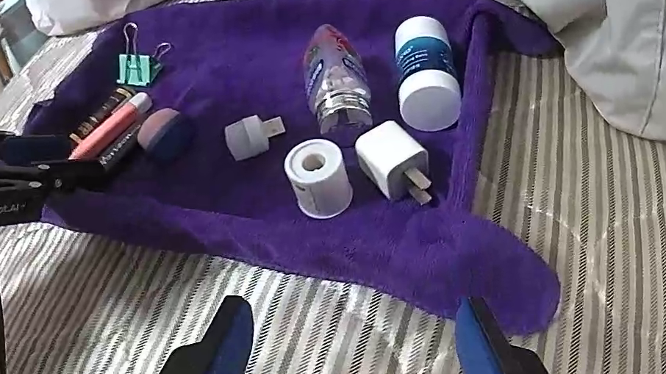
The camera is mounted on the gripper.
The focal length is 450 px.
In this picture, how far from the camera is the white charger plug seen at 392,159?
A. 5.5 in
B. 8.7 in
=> B
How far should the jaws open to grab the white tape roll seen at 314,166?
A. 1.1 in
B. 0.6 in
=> A
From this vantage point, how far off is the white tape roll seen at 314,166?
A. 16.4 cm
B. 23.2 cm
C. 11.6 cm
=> B
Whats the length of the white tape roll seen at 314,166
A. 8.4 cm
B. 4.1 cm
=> B
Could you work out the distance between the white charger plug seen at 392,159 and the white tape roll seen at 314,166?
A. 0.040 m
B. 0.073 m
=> A
